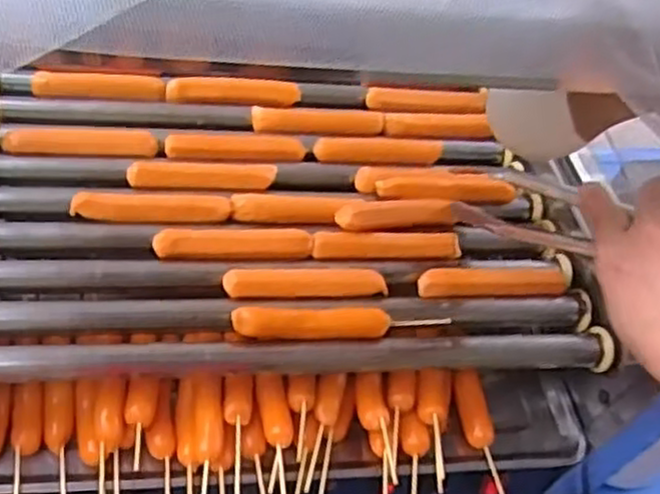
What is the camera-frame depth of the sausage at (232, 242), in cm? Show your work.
Edge pixels: (152, 244), (312, 244)
Physical size across the view ≈ 12.1 cm
Apparent size = 312 − 152 = 160 px
Focal length ≈ 740 px
Distance = focal length × physical size ÷ apparent size = 740 × 12.1 ÷ 160 = 56.0 cm
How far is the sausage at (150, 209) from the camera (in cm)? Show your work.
Edge pixels: (69, 206), (231, 210)
Physical size across the view ≈ 12.5 cm
Apparent size = √((231 − 69)² + (210 − 206)²) = 162 px
Distance = focal length × physical size ÷ apparent size = 740 × 12.5 ÷ 162 = 57.1 cm
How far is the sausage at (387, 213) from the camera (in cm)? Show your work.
Edge pixels: (334, 218), (452, 211)
Physical size across the view ≈ 9.3 cm
Apparent size = √((452 − 334)² + (218 − 211)²) = 118 px
Distance = focal length × physical size ÷ apparent size = 740 × 9.3 ÷ 118 = 58.3 cm
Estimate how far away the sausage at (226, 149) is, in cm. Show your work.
Edge pixels: (164, 146), (306, 149)
Physical size across the view ≈ 12.2 cm
Apparent size = √((306 − 164)² + (149 − 146)²) = 142 px
Distance = focal length × physical size ÷ apparent size = 740 × 12.2 ÷ 142 = 63.6 cm
